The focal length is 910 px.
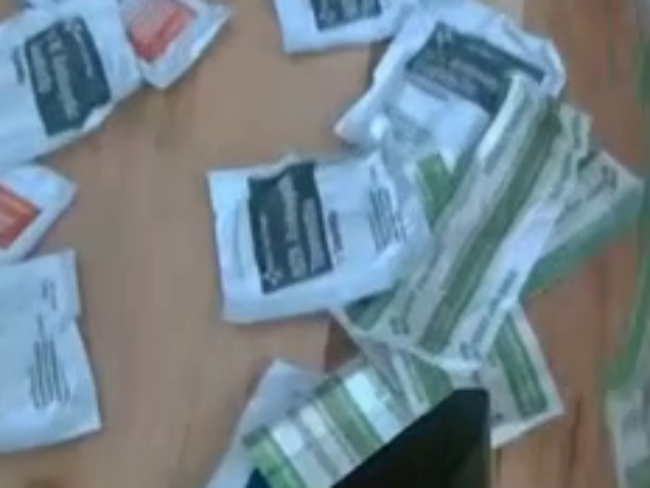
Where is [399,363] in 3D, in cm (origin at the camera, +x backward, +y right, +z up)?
(-22.8, 1.9, -3.0)

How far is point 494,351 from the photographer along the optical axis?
0.705 ft

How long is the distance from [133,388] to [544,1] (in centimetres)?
15.8

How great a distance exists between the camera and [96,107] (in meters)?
0.279

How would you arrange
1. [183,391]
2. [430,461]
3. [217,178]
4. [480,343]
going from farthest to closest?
[217,178], [183,391], [480,343], [430,461]

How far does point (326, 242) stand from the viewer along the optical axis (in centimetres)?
24.5

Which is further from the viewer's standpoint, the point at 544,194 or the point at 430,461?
the point at 544,194

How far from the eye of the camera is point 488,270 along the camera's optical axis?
0.226m

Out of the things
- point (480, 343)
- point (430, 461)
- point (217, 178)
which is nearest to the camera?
point (430, 461)

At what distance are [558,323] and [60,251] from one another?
13.4cm

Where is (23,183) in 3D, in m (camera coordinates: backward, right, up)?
(-0.275, -0.080, 0.016)

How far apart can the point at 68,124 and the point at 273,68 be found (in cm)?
5.8

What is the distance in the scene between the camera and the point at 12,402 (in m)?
0.247

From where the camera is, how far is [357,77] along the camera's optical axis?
0.881 ft

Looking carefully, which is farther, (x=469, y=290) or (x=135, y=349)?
(x=135, y=349)

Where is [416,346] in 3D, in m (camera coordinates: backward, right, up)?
(-0.224, 0.023, -0.025)

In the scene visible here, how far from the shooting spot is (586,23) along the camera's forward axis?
261 millimetres

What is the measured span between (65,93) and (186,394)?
0.322 feet

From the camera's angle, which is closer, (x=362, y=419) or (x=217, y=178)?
(x=362, y=419)

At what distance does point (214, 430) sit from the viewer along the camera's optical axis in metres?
0.234

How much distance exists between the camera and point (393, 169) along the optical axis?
9.78 inches

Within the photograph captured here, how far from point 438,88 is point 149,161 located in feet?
0.272
